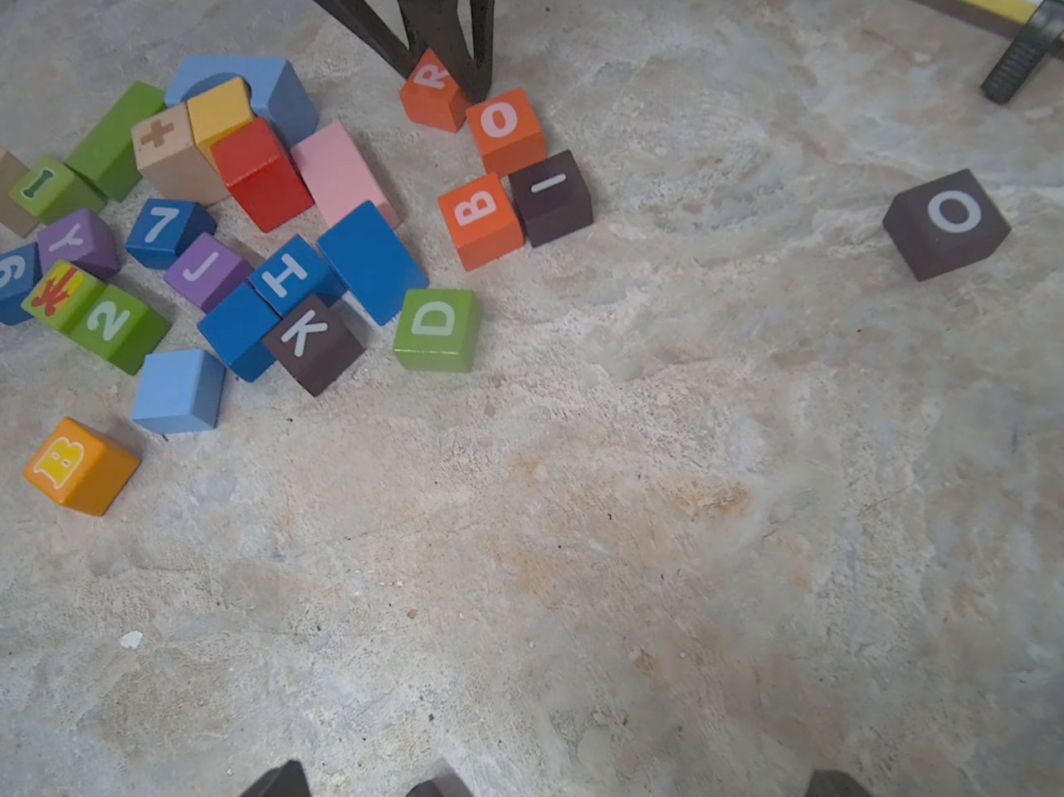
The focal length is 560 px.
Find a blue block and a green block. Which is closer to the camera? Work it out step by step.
Blue block: pixel (170, 224), depth ≈ 27.6 cm
Green block: pixel (441, 317), depth ≈ 23.7 cm
Depths: 23.7 < 27.6
Closer to the camera: green block
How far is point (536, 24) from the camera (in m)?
0.305
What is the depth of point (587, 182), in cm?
26.8
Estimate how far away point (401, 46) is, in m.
0.272
